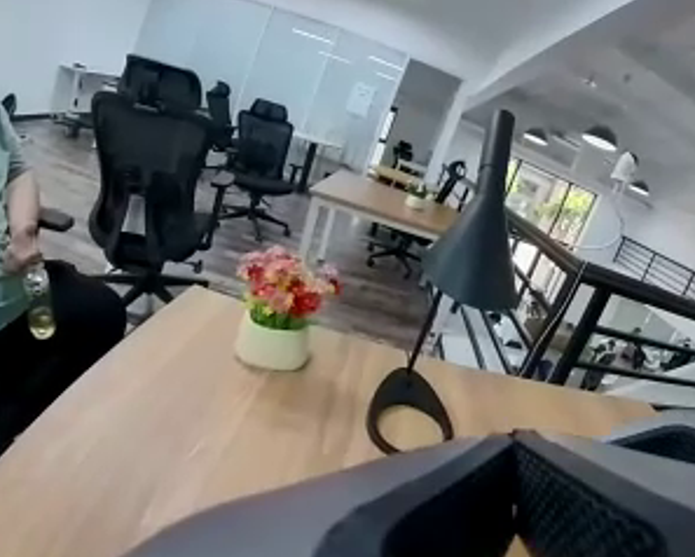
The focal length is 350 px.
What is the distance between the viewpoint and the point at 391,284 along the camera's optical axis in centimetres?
302.8

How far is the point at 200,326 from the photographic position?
2.283 feet

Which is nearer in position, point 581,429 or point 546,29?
point 581,429

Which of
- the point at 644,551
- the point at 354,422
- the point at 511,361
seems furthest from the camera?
the point at 511,361

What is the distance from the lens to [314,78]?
485.5 centimetres

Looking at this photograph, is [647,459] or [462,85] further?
[462,85]

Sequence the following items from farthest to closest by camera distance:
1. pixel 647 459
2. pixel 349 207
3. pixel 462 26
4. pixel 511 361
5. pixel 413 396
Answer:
pixel 462 26
pixel 349 207
pixel 511 361
pixel 413 396
pixel 647 459

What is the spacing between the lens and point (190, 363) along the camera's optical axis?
60.2cm

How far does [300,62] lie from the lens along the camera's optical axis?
478.8cm

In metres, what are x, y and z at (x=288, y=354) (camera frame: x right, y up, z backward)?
(-0.102, -0.128, -0.635)

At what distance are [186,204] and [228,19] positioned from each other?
4.62 meters

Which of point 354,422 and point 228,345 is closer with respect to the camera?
point 354,422

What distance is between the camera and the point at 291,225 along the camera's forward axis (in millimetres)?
3665

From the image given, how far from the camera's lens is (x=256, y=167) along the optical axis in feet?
10.70

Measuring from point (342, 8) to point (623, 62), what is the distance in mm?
3948

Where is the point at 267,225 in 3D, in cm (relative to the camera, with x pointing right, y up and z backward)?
(-74.7, 47.6, -347.4)

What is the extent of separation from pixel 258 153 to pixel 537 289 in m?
2.76

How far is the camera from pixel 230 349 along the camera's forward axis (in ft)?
2.17

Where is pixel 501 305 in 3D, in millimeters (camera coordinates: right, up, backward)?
(185, -36, -407)

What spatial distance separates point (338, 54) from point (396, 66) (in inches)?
33.71

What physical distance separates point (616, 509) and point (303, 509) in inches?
2.59

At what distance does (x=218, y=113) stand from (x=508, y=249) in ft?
15.12

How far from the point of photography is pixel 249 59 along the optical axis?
479.9 cm
